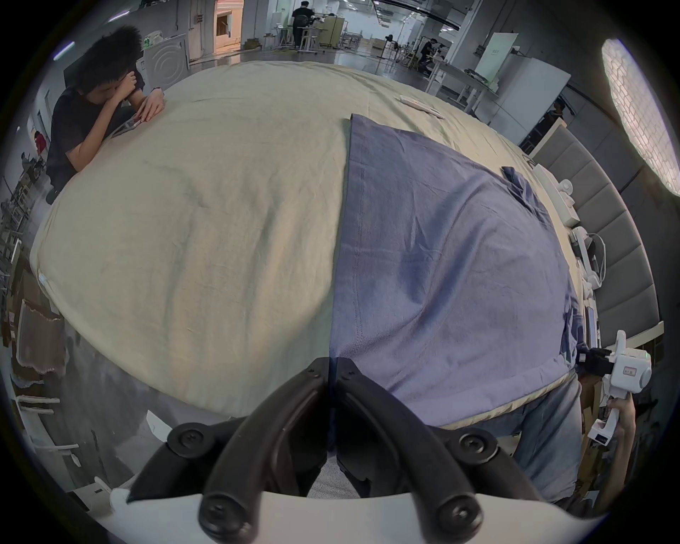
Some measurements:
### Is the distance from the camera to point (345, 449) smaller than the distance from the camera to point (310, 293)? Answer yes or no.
Yes

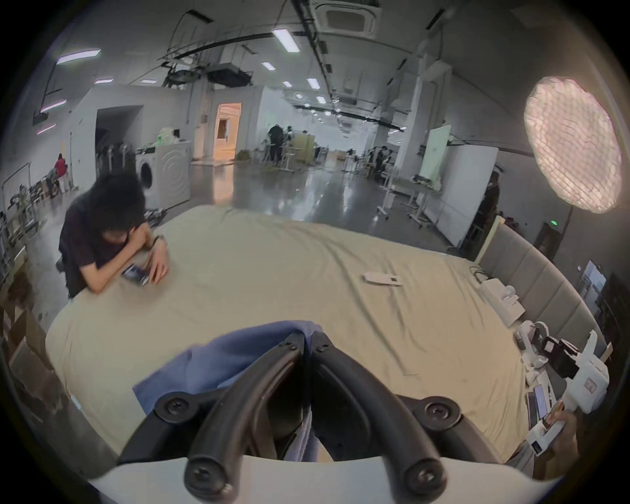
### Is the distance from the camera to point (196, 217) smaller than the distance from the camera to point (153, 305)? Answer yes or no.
No

